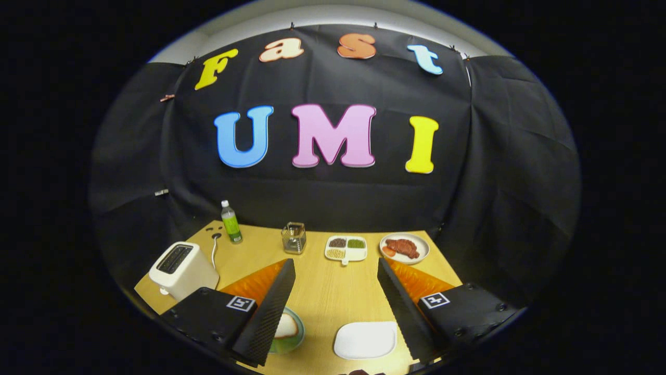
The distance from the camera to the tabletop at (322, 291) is 42.9 centimetres.
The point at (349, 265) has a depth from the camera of 55.4 centimetres.
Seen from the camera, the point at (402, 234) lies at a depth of 69.4 centimetres.
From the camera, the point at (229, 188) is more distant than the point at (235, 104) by 15.4 centimetres.
